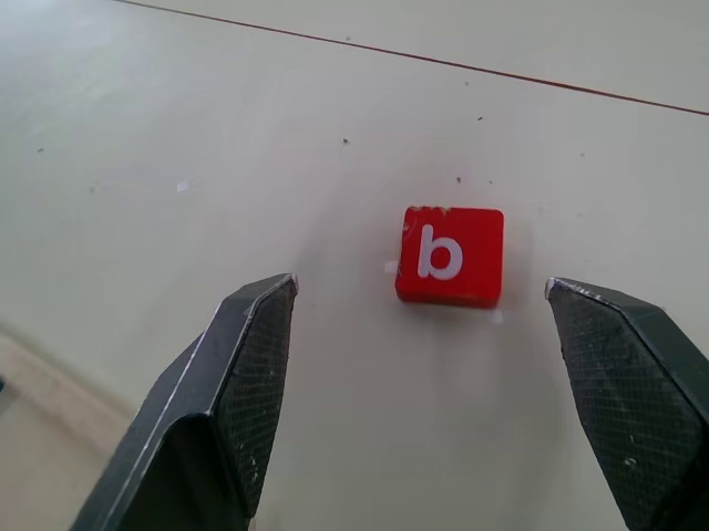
From the lens, pixel (483, 215) is about 127 mm away.
Pixel (98, 181) is more remote from the camera than pixel (219, 410) by 120 mm.
Pixel (195, 344) lies at roughly 68 mm from the camera.
The range from the camera to pixel (267, 326) is 79 mm.
The distance from pixel (98, 181) to pixel (195, 344) is 144 mm.
Pixel (267, 326) lies at a distance from pixel (116, 384) of about 79 mm.
Pixel (510, 461) is at a depth of 99 mm.
